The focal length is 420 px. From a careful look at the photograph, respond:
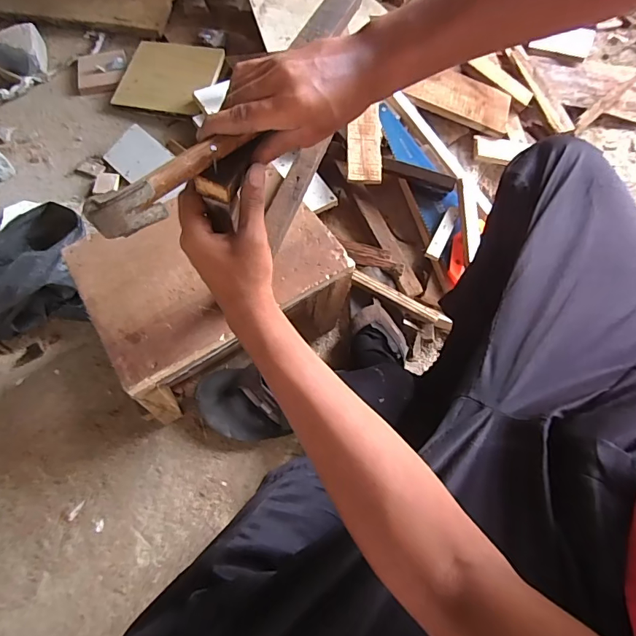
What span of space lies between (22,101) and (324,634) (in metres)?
1.18

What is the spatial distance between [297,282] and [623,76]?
3.457ft

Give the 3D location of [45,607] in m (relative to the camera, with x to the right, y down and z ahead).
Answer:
(-0.363, 0.381, 0.544)

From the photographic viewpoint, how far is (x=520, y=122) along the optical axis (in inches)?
39.14

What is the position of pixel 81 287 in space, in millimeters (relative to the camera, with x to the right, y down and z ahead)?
(-302, -39, 507)

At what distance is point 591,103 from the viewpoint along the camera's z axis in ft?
3.36

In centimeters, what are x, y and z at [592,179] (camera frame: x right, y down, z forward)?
(33.2, -17.3, 54.5)

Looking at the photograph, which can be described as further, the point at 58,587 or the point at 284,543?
the point at 58,587

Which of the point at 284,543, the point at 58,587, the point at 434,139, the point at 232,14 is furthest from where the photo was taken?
the point at 232,14

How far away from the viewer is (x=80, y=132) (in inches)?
34.99

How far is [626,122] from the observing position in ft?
3.43

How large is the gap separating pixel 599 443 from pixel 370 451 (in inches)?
7.54

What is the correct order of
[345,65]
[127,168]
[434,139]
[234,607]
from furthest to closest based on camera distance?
[434,139] → [127,168] → [234,607] → [345,65]

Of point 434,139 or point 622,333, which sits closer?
point 622,333

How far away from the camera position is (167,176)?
29.8 cm

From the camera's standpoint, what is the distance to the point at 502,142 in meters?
0.94

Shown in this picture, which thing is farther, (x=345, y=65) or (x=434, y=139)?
(x=434, y=139)

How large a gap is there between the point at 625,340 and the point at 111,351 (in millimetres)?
549

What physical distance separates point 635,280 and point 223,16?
1121 mm

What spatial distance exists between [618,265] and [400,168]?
41.5cm

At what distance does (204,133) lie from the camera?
12.55 inches

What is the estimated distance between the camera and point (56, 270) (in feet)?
2.09

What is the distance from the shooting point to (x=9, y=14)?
3.347ft
